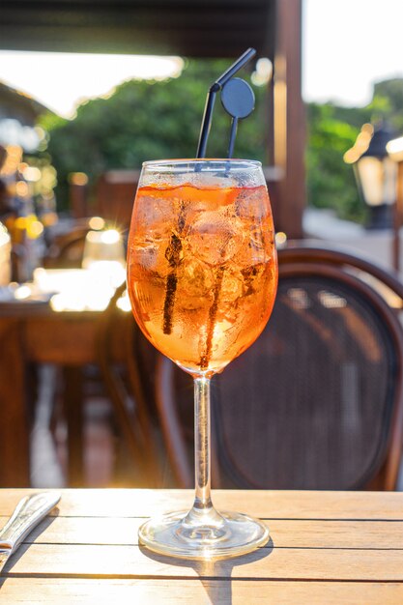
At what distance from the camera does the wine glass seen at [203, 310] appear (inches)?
28.5 inches.

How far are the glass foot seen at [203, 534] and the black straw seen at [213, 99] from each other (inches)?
Close to 9.6 inches.

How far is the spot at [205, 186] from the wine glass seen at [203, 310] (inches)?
About 2.7 inches apart.

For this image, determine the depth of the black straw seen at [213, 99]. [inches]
It's roughly 29.7 inches from the lens.

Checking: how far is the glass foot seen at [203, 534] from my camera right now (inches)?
That's 28.6 inches.

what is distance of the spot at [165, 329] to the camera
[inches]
Looks like 28.9 inches.

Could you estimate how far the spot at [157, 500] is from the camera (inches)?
The spot at [157, 500] sits about 31.0 inches away.

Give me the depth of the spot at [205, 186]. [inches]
28.6 inches.

